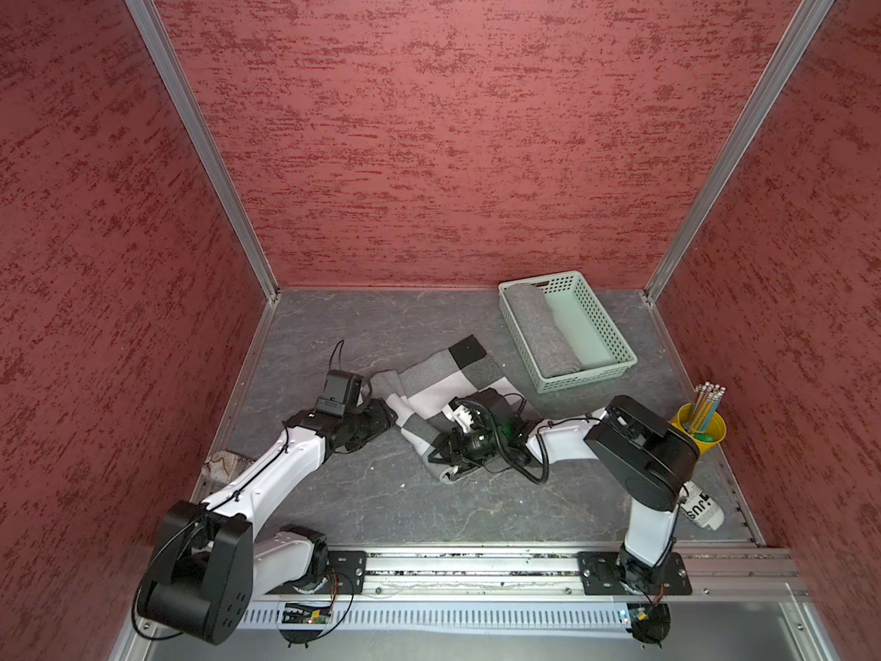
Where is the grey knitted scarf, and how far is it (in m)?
(531, 304), 1.088 m
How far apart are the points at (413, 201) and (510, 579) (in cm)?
86.6
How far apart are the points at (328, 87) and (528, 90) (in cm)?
41.0
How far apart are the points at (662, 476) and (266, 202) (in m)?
1.047
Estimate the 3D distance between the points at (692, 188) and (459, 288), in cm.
67.2
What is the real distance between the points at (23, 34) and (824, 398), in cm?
134.4
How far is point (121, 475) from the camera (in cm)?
69.3
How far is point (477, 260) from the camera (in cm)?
118.0
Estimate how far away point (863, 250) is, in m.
0.643
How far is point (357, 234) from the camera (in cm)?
110.7
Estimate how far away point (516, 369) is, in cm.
105.2
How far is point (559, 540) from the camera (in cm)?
80.0
